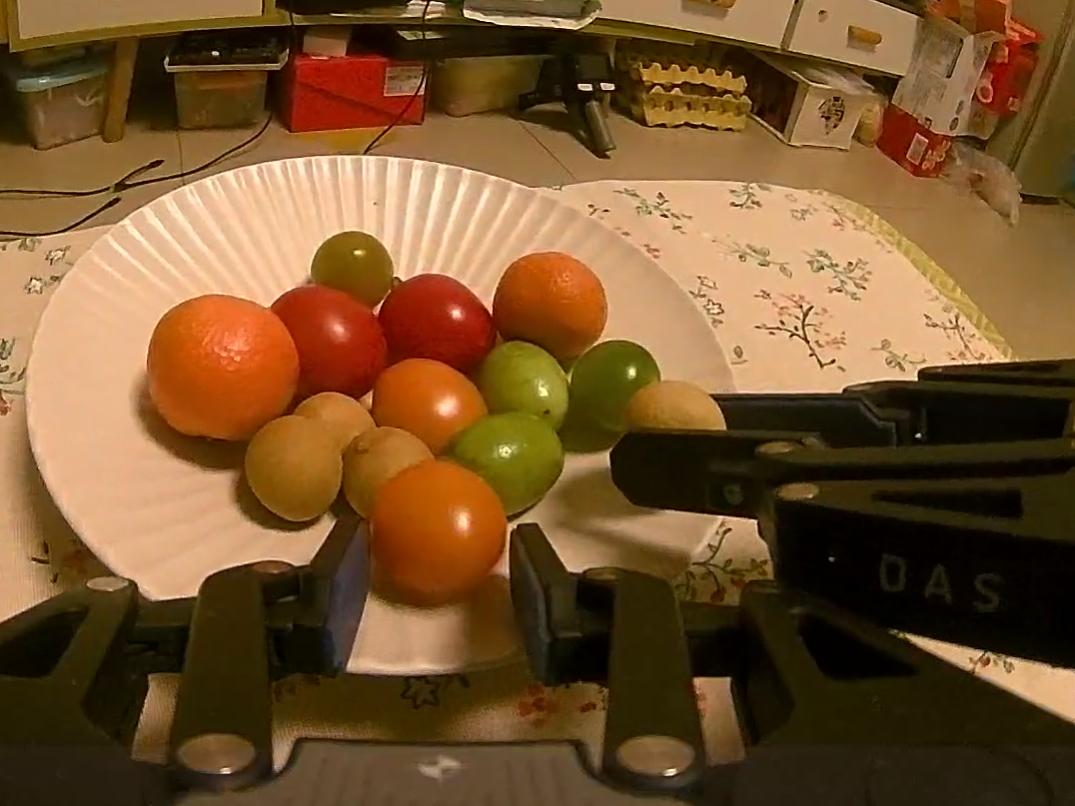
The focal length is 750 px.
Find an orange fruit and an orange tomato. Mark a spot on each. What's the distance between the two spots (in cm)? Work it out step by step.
Orange fruit: pixel (224, 362), depth ~ 18.0 cm
Orange tomato: pixel (436, 514), depth ~ 14.4 cm
Difference across the image ~ 6.1 cm
Depth difference = 18.0 - 14.4 = 3.6 cm
Straight-line distance = sqrt(difference across the image**2 + depth difference**2) = sqrt(6.1**2 + 3.6**2) = 7.1 cm
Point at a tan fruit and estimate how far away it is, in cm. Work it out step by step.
Pixel: (291, 460)
Opposite edges: (293, 414), (293, 520)
Span in the image = 520 - 414 = 106 px
True span ~ 2.6 cm
Depth = focal length * true span / span in the image = 750 * 2.6 / 106 = 18.4 cm
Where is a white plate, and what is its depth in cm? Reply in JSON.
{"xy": [147, 496], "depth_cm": 17.0}
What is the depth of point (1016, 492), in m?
0.080
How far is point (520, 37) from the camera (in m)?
1.162
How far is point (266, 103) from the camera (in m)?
1.119
